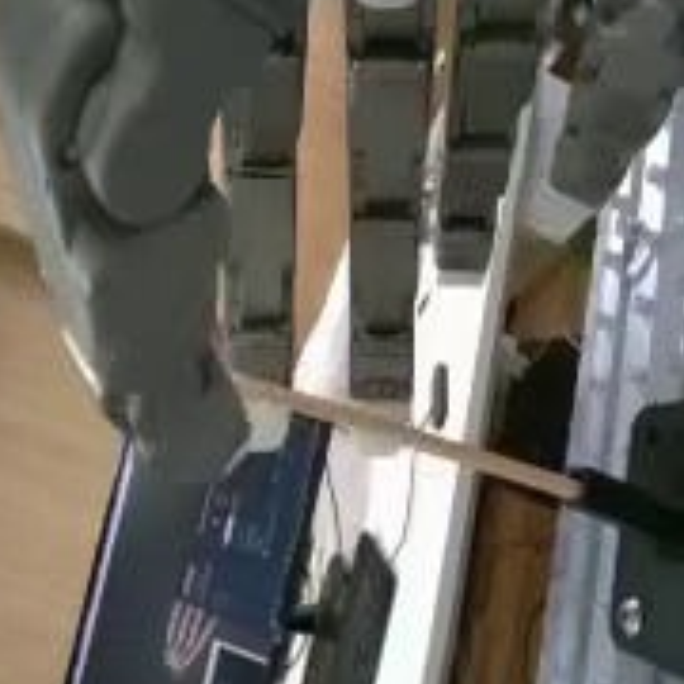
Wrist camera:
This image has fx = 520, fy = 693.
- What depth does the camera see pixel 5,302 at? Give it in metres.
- About 2.449 m
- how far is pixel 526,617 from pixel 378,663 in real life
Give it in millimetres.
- About 1094 mm
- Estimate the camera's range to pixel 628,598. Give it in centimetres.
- About 18.8 cm
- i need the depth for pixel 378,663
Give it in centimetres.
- About 62.3 cm
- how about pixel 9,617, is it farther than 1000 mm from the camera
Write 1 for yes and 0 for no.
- 1
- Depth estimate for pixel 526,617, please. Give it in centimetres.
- About 153.1 cm
